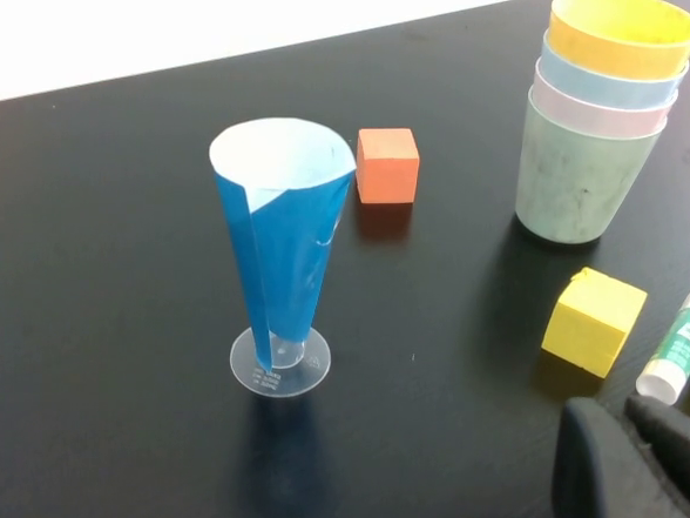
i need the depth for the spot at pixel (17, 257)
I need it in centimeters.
43
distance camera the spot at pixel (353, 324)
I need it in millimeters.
405
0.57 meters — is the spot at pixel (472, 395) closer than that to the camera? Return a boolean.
true
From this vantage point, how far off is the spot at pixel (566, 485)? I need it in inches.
4
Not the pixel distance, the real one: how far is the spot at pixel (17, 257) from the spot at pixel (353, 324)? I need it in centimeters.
21
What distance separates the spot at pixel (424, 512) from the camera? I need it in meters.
0.31
